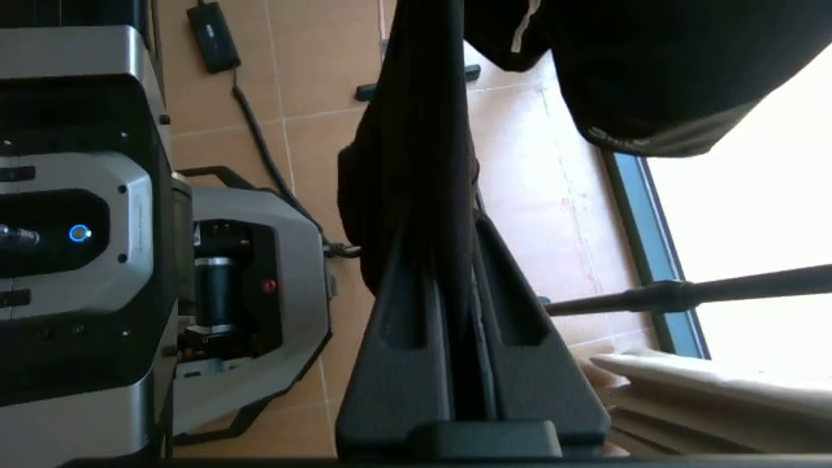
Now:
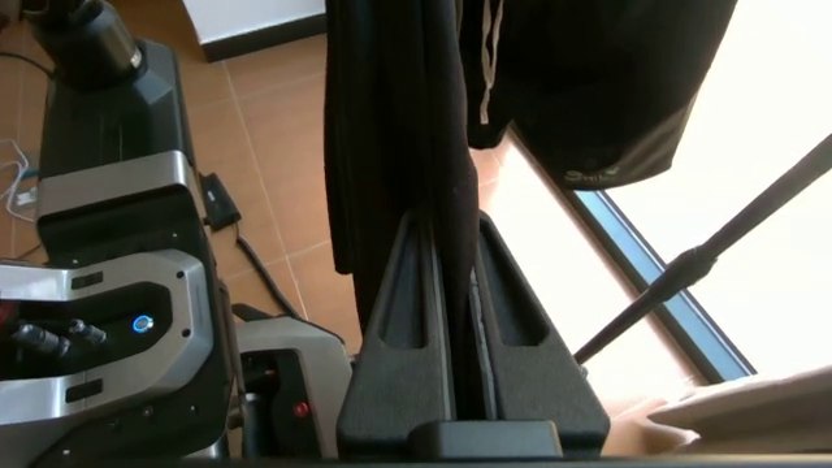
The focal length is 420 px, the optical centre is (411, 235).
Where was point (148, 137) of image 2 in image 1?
[98, 1]
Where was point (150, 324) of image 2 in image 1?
[88, 235]
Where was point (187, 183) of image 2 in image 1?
[140, 73]
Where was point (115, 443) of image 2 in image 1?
[44, 355]
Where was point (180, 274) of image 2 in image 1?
[121, 189]
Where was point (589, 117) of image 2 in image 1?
[635, 82]
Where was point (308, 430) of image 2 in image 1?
[273, 302]
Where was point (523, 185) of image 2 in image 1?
[552, 97]
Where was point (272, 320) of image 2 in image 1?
[254, 192]
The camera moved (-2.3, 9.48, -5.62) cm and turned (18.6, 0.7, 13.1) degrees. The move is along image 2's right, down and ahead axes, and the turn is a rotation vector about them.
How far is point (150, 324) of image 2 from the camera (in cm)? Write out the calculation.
Match in image 1: (88, 235)
Lens distortion: small
Without the rotation = (88, 235) rotated by (-18.6, -0.7, -13.1) degrees = (77, 460)
Disparity in y = 460 − 324 = 136 px
Pixels from centre = 460 − 235 = 225 px
Depth = (focal length × move down − pixels from centre × move ahead) / disparity = (420 × 9.48 − 225 × (-5.62)) / 136 = (3981.6 − (-1264.5)) / 136 = 5246.1 / 136 = 38.6 cm
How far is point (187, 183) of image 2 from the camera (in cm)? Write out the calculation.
Match in image 1: (140, 73)
Lens distortion: small
Without the rotation = (140, 73) rotated by (-18.6, -0.7, -13.1) degrees = (132, 277)
Disparity in y = 277 − 183 = 94 px
Pixels from centre = 277 − 235 = 42 px
Depth = (focal length × move down − pixels from centre × move ahead) / disparity = (420 × 9.48 − 42 × (-5.62)) / 94 = (3981.6 − (-236.04)) / 94 = 4217.64 / 94 = 44.9 cm
